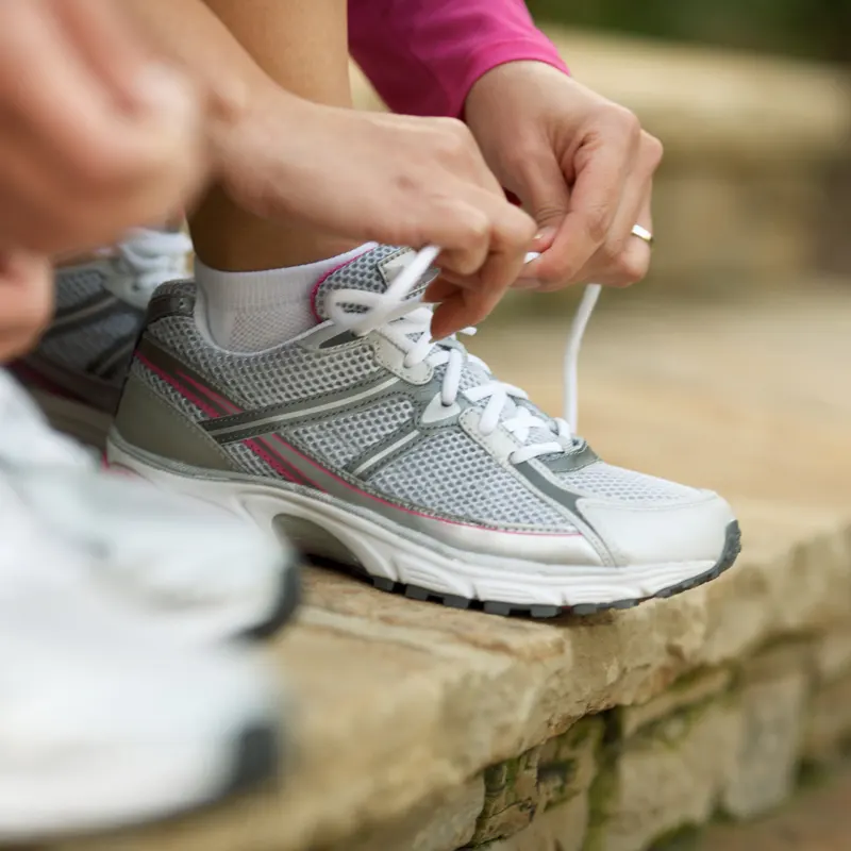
the white midsole @ column 418, row 551 distance to camera:
65.6 cm.
real distance the white midsole @ column 418, row 551 to the gray running shoe @ column 405, row 455:
4.0 cm.
range to the white ankle sock:
67.4 cm.
camera-nearest of the spot at pixel column 502, row 233 and the spot at pixel column 324, row 590:
The spot at pixel column 502, row 233.
the spot at pixel column 469, row 726 distance to camera:
60.3 cm.
